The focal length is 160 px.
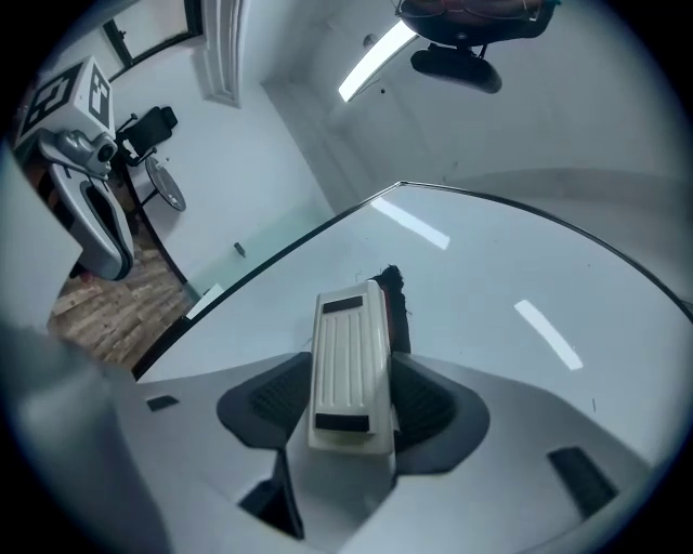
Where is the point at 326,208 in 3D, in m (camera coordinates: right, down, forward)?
(-0.349, -1.055, 2.382)

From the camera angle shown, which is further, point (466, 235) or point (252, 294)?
point (252, 294)

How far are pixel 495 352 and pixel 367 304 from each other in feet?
0.35

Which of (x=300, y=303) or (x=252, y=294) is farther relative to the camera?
(x=252, y=294)

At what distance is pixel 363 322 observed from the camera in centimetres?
10.1

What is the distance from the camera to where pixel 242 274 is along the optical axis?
1.94 meters

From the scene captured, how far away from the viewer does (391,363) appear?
3.52 inches

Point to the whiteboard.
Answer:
(510, 271)

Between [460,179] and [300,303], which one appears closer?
[300,303]

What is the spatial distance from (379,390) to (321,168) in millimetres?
2775

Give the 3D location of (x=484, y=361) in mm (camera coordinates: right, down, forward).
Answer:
(97, 61, 90)

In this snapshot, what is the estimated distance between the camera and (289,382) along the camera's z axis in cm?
7.2

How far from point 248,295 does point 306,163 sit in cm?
256.0

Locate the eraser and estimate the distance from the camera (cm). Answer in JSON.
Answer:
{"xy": [351, 364], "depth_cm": 9.0}

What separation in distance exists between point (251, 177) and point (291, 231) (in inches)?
35.34

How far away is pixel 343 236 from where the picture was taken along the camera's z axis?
264mm

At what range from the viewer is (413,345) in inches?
4.72

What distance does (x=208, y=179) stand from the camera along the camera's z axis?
4.819 ft

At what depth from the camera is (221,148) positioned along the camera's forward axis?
1447mm
